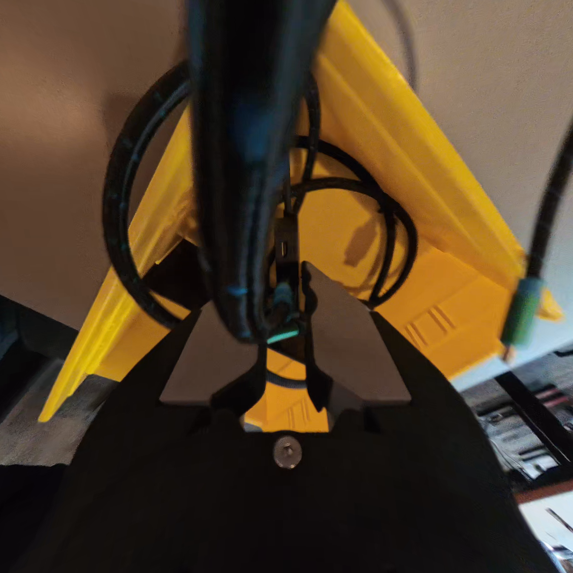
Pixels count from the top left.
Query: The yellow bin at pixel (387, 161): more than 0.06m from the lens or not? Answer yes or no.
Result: yes
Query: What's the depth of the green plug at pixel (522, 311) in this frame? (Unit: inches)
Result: 4.4in
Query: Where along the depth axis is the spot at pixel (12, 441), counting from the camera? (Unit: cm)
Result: 158.6cm
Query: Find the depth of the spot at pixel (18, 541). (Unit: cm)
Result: 24.4cm
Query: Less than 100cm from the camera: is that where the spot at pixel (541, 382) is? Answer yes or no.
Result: no
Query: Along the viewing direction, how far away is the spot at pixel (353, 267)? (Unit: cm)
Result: 23.0cm
